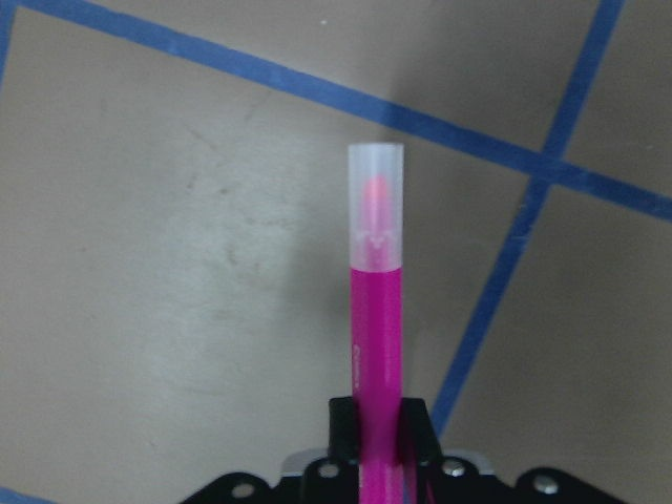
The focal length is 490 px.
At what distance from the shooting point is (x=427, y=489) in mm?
107

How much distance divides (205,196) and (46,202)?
72 mm

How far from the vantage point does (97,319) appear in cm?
23.0

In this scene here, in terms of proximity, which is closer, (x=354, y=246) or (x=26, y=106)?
(x=354, y=246)

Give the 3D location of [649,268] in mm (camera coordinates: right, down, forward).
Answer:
(143, 7, 224)

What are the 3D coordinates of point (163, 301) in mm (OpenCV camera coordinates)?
(-82, 22, 228)

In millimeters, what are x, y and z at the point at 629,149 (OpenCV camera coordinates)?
(128, -46, 214)

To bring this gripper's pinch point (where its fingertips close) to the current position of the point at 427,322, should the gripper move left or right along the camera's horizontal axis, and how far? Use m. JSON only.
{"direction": "right", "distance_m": 0.030}

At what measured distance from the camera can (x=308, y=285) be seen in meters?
0.23

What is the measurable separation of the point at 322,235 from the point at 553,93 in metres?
0.12

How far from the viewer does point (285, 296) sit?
227mm

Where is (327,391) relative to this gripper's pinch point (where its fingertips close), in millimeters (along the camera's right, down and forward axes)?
(-18, 9, 77)

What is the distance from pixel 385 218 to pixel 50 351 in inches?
7.22

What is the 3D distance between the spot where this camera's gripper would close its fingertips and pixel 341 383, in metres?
0.08

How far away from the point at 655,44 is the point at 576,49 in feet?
0.11

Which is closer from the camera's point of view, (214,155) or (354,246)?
(354,246)

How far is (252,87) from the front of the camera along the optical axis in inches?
8.23

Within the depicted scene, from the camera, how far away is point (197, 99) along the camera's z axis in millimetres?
210

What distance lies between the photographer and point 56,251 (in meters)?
0.22

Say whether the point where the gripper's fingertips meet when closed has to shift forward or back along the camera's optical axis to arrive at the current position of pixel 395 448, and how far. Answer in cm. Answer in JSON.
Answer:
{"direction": "back", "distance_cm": 3.6}

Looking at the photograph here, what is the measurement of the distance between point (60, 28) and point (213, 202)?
0.313 ft

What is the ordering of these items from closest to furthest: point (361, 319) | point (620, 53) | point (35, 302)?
point (361, 319)
point (620, 53)
point (35, 302)

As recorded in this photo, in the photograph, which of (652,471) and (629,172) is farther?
(652,471)

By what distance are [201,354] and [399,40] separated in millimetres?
168

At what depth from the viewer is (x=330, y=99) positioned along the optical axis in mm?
210

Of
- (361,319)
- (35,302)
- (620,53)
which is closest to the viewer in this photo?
(361,319)

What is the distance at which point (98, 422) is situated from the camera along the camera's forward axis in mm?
241
